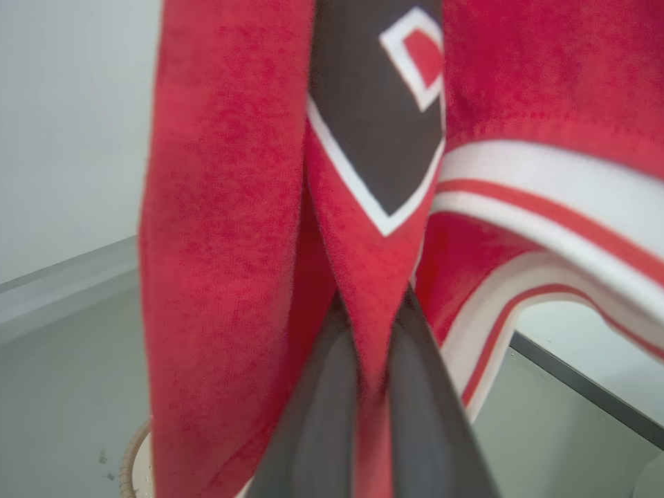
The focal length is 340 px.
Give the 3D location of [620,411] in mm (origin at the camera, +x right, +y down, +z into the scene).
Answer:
(569, 319, 604)

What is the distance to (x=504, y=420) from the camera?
0.60 metres

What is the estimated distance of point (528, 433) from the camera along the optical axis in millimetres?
590

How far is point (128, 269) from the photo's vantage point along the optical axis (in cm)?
73.4

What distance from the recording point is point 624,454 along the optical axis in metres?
0.57

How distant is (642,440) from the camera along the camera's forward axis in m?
0.59

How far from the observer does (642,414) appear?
1.935 ft

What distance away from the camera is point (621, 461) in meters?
0.56

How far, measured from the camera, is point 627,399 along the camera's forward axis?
1.967 ft

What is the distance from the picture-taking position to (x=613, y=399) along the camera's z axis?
609mm

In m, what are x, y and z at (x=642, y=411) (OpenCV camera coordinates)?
(0.602, 0.312, 0.586)
